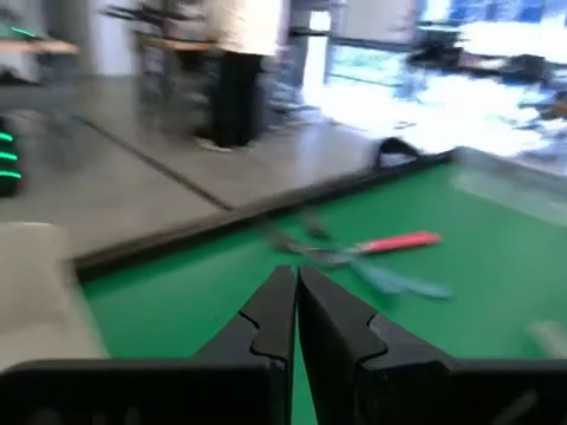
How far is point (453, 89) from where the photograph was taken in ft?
13.62

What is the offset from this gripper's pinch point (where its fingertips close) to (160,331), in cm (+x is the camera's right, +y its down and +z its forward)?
(-9.8, 7.1, 17.6)

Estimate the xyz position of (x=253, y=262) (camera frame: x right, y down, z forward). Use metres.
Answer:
(-0.031, 0.050, 0.383)

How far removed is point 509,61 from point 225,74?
2.71 m

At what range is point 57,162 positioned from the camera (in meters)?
2.90

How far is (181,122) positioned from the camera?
4.01 metres

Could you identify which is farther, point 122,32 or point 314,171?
point 122,32

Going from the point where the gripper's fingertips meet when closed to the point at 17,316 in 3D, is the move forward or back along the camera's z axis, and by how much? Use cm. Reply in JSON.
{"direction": "forward", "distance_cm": 15.1}

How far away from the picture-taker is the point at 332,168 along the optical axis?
10.907 ft

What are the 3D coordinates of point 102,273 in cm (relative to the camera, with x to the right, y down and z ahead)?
(-16.3, 5.5, 33.3)

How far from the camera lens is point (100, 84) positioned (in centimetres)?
467.0

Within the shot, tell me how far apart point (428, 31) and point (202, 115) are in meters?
2.57

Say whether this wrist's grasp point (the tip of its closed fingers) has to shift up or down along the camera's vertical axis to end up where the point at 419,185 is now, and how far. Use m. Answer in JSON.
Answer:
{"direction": "up", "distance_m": 0.063}

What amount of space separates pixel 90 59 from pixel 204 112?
1871 millimetres

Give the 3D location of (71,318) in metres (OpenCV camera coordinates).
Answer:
(-0.144, 0.072, 0.249)

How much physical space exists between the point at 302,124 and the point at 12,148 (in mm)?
3082

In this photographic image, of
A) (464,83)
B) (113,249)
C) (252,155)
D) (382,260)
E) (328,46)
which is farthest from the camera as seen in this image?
(328,46)

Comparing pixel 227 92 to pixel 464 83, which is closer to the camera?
pixel 227 92

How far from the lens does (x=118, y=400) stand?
35mm

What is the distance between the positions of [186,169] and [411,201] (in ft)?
8.72

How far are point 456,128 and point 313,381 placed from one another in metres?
4.63

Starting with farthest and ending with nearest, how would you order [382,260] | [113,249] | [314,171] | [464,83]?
[464,83] > [314,171] > [382,260] > [113,249]

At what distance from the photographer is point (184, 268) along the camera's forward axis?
363 mm

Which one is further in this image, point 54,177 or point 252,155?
point 252,155

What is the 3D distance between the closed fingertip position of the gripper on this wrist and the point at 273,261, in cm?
28.1

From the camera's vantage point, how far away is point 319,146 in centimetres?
385.2

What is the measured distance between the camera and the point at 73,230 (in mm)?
2028
